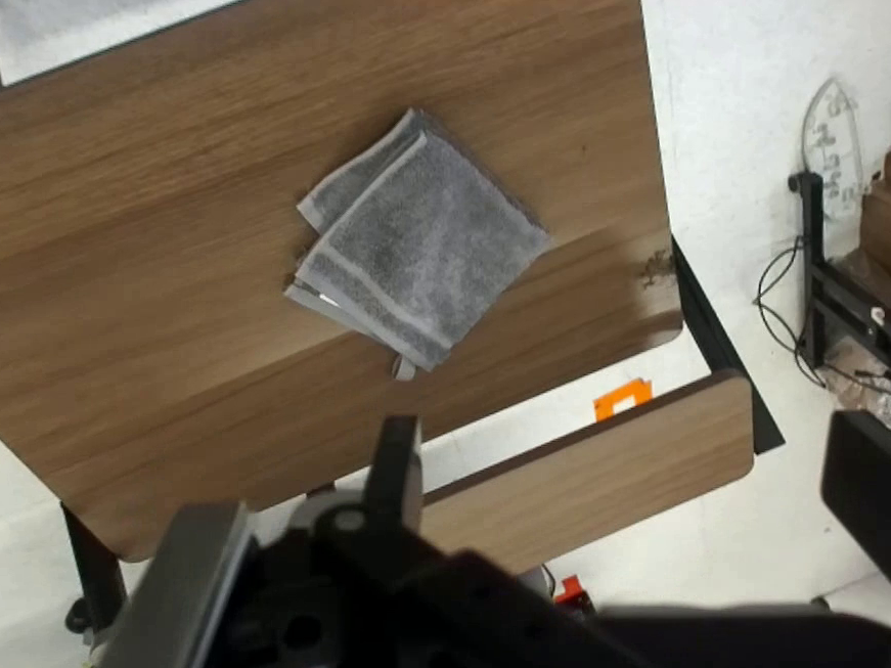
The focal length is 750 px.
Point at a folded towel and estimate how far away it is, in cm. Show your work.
Pixel: (434, 240)
Endpoints: (333, 319), (481, 169)
Apparent size = sqrt((481 - 333)**2 + (319 - 169)**2) = 211 px
Actual size ~ 18.5 cm
Depth = focal length * actual size / apparent size = 750 * 18.5 / 211 = 65.8 cm
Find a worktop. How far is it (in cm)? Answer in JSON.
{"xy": [101, 256], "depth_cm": 58.1}
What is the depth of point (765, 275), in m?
1.711
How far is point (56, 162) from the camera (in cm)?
53.3
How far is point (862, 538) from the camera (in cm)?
14.6
